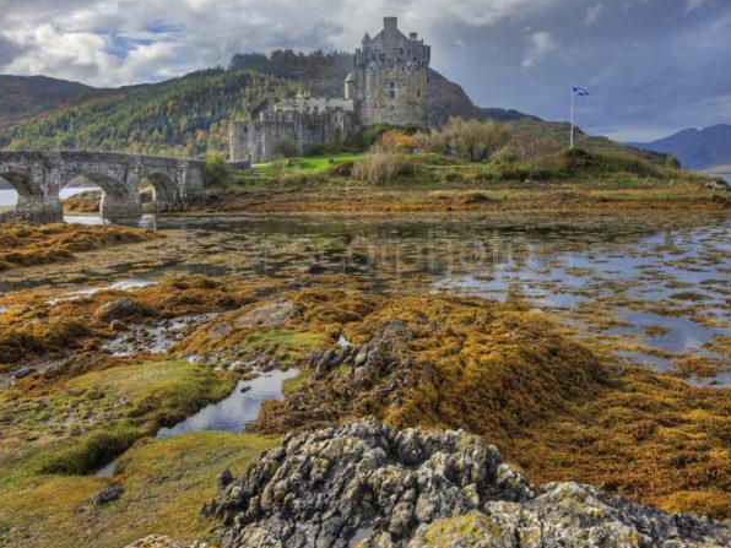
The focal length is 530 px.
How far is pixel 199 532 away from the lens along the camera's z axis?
5307mm

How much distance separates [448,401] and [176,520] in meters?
4.49

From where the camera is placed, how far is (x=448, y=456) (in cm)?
520

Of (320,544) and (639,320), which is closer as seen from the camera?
(320,544)

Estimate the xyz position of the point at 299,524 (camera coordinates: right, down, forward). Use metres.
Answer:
(-0.57, 2.22, 4.87)

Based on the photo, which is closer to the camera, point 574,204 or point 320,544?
point 320,544

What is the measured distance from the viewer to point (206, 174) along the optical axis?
76532 mm

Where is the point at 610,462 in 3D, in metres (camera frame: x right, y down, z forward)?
(3.38, 2.60, 7.11)

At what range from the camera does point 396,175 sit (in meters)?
70.0

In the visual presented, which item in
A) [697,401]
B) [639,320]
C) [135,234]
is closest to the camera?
[697,401]

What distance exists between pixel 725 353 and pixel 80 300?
19109 millimetres

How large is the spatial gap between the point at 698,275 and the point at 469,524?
2133 centimetres

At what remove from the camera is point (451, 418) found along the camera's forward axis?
833cm

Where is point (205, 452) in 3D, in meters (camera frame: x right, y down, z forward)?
(-2.14, 2.42, 7.49)

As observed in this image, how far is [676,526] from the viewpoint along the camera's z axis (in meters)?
4.26

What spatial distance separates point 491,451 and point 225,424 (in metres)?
5.25

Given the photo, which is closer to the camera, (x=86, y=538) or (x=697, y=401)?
(x=86, y=538)

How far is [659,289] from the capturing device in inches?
725

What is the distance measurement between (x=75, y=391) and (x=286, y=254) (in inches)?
781

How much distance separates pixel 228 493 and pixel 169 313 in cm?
1243

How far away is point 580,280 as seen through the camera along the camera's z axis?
20.6 m

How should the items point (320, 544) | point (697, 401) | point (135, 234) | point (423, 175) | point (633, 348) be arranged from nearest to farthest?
point (320, 544), point (697, 401), point (633, 348), point (135, 234), point (423, 175)

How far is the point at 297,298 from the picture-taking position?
1714cm
